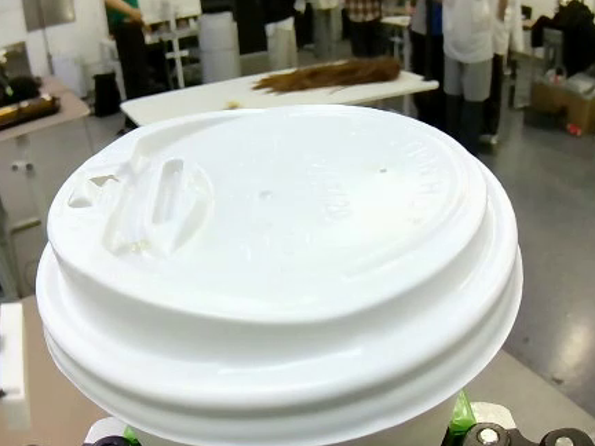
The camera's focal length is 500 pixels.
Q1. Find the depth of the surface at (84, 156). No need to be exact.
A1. 3.6 m

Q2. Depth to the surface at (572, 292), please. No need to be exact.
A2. 2.1 m

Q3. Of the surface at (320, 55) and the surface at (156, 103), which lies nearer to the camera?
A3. the surface at (156, 103)

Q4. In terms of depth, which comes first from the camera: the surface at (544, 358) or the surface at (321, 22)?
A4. the surface at (544, 358)

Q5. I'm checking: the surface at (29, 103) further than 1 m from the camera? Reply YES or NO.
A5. YES

